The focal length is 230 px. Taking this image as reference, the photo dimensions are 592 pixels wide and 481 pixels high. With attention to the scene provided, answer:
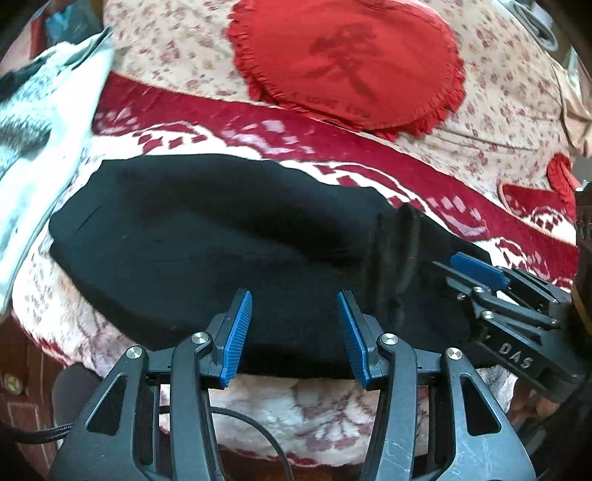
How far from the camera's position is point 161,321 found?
11.1 centimetres

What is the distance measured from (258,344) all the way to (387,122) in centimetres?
39.4

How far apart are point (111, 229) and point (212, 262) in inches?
3.48

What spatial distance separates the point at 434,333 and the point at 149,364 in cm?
16.7

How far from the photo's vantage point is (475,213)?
244 mm

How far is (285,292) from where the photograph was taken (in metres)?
0.141

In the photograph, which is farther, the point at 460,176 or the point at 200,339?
the point at 460,176

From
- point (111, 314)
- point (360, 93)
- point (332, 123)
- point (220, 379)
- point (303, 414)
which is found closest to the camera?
point (220, 379)

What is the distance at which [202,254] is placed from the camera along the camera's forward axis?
139mm

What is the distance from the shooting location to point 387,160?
10.54 inches

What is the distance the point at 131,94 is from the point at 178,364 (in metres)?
0.428

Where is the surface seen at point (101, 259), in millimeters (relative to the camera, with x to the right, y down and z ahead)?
(-134, 12, 118)

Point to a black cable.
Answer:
(264,431)

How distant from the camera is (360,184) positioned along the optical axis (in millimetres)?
226

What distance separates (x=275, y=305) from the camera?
0.445 ft

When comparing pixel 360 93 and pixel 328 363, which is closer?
pixel 328 363

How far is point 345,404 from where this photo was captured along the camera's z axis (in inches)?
5.44

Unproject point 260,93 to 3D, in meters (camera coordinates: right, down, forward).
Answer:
(-0.062, -0.280, 0.360)
